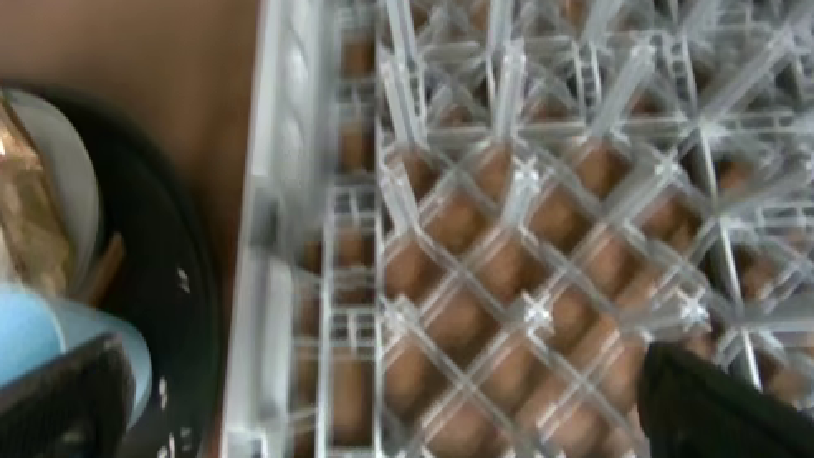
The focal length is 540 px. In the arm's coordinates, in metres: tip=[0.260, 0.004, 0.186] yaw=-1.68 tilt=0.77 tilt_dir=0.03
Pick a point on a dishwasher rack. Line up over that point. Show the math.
Dishwasher rack: pixel (520, 202)
Where the gripper would land: (433, 356)
Error right in the picture ≈ 0.044 m
Error up in the picture ≈ 0.067 m
Picture right, in the arm's axes = (cos(yaw), sin(yaw)) = (cos(-1.68), sin(-1.68)) = (-0.109, -0.994)
Picture up, in the arm's axes = (-sin(yaw), cos(yaw)) = (0.994, -0.109)
Move = error right × picture right + error up × picture up = 0.044 × (-0.109, -0.994) + 0.067 × (0.994, -0.109) = (0.062, -0.051) m
New position = tip + move = (0.260, 0.004) + (0.062, -0.051) = (0.322, -0.047) m
Distance to move = √(0.062² + (-0.051)²) = 0.080 m
Already lined up (within 0.02 m)? 0.080 ≥ 0.02, so no
